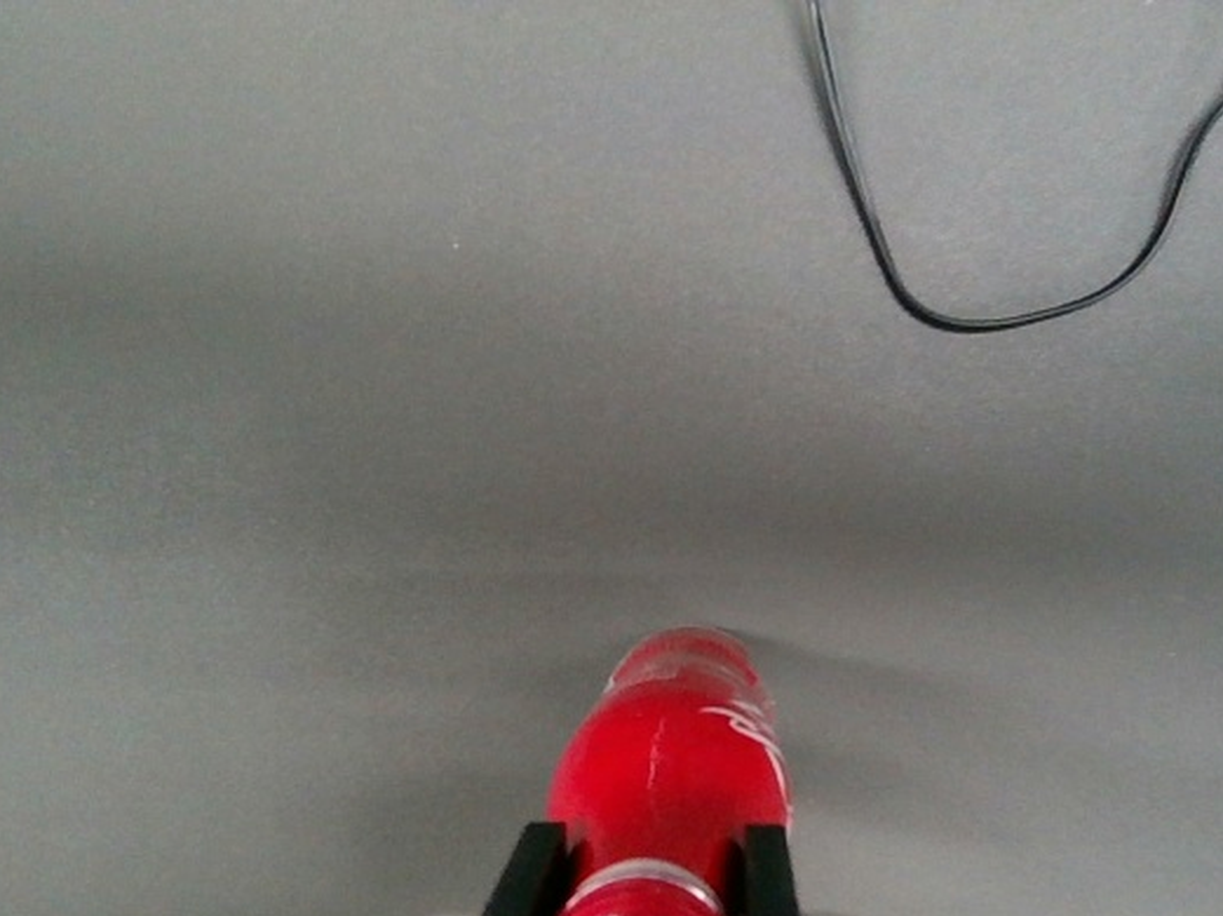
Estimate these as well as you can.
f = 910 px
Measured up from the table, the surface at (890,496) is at 0.0 cm.
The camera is 28.9 cm above the table.
